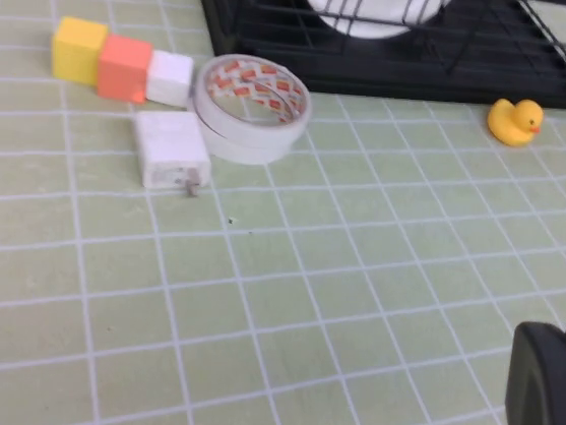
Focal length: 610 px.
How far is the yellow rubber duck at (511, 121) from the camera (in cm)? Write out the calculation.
True size ≈ 5.0 cm
Opposite edges: (487, 121), (540, 123)
Size in the image = √((540 − 487)² + (123 − 121)²) = 53 px
Distance = focal length × true size ÷ size in the image = 610 × 5.0 ÷ 53 = 57.5 cm
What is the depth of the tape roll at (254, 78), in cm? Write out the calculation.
True size ≈ 9.2 cm
Opposite edges: (196, 88), (310, 116)
Size in the image = √((310 − 196)² + (116 − 88)²) = 117 px
Distance = focal length × true size ÷ size in the image = 610 × 9.2 ÷ 117 = 48.0 cm
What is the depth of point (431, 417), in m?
0.388
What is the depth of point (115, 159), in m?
0.452
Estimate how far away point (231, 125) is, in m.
0.466
